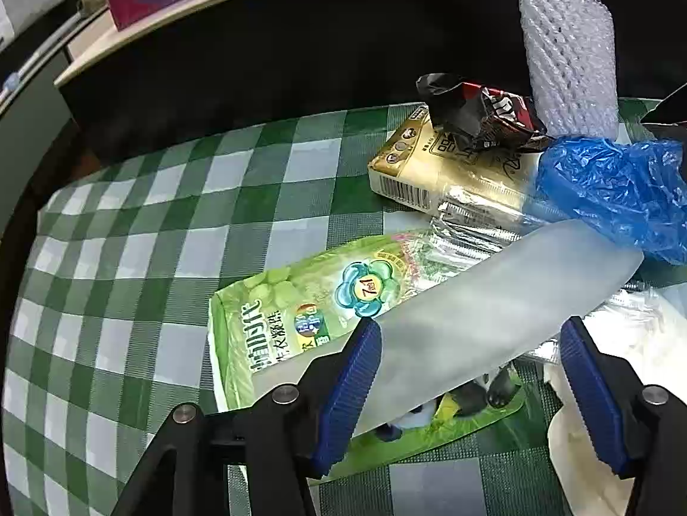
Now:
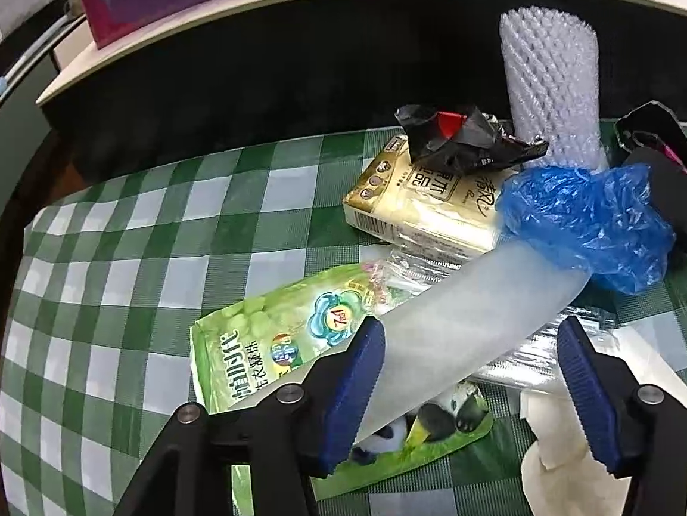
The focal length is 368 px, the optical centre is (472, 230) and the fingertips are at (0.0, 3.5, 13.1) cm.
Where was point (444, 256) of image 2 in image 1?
[471, 220]
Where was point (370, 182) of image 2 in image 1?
[396, 148]
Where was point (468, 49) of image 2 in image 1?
[488, 24]
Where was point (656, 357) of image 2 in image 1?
[684, 322]
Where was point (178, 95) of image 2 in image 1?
[199, 72]
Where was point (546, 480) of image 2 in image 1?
[574, 448]
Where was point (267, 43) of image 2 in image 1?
[291, 18]
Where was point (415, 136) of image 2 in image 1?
[438, 105]
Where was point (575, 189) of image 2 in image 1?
[609, 162]
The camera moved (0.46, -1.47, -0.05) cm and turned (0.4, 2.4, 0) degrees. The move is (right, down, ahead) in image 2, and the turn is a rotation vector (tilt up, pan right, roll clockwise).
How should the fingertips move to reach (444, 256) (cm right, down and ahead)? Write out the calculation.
Same point in image 1: (471, 220)
Lens distortion: small
Corrected for the turn = (471, 220) rotated by (-0.4, -2.4, 0) degrees = (456, 223)
Parallax in y = 223 - 256 = -33 px
Pixels from centre = 223 - 230 = -7 px
Depth = (focal length · move down - pixels from centre · move ahead) / parallax = (368 · (-1.47) - (-7) · (-0.05)) / (-33) = (-540.96 - 0.35) / (-33) = -541.31 / (-33) = 16.4 cm
Right of the camera = (x - centre x) · depth / focal length = (444 - 472) · 16.4 / 368 = -1.2 cm
Down from the camera = (y - centre y) · depth / focal length = (256 - 230) · 16.4 / 368 = 1.2 cm
From the fingertips = (right, down, depth) - fingertips = (-1.2, 1.2, 16.4) - (0.0, 3.5, 13.1) = (-1.2, -2.3, 3.3) cm
Would closing now pinch that exact spot? no
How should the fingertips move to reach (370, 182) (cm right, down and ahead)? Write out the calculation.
Same point in image 1: (396, 148)
Lens distortion: small
Corrected for the turn = (396, 148) rotated by (-0.4, -2.4, 0) degrees = (380, 150)
Parallax in y = 150 - 182 = -32 px
Pixels from centre = 150 - 230 = -80 px
Depth = (focal length · move down - pixels from centre · move ahead) / parallax = (368 · (-1.47) - (-80) · (-0.05)) / (-32) = (-540.96 - 4) / (-32) = -544.96 / (-32) = 17.0 cm
Right of the camera ≈ -4.9 cm
Down from the camera ≈ -2.3 cm
From the fingertips = (right, down, depth) - fingertips = (-4.9, -2.3, 17.0) - (0.0, 3.5, 13.1) = (-4.9, -5.8, 3.9) cm
Would closing now pinch that exact spot? no
